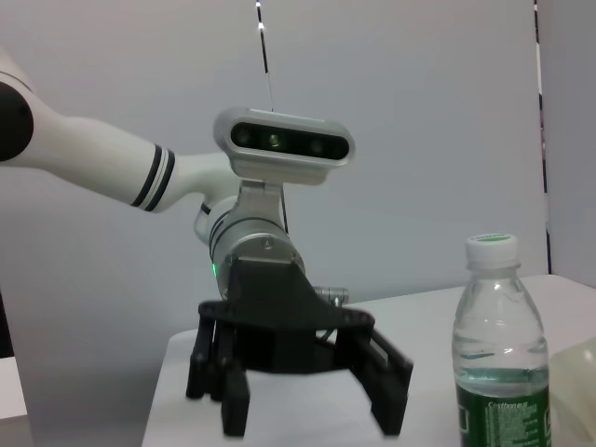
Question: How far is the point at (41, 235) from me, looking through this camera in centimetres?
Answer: 80.1

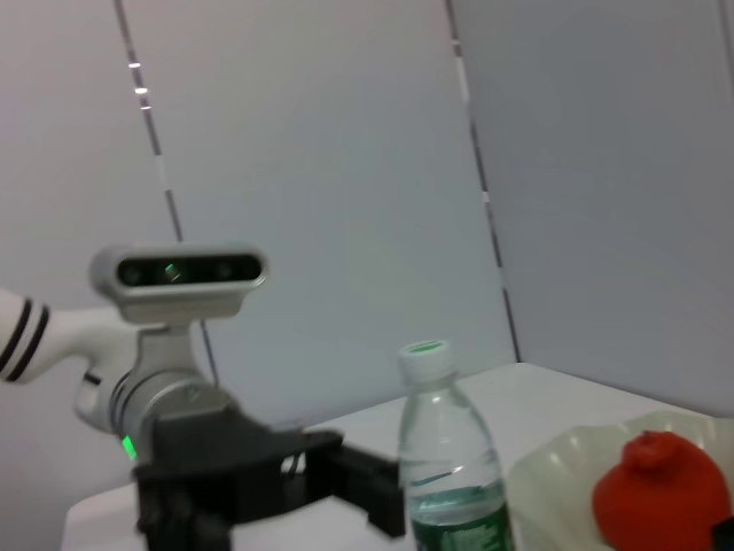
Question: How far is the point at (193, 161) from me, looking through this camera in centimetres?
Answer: 84.0

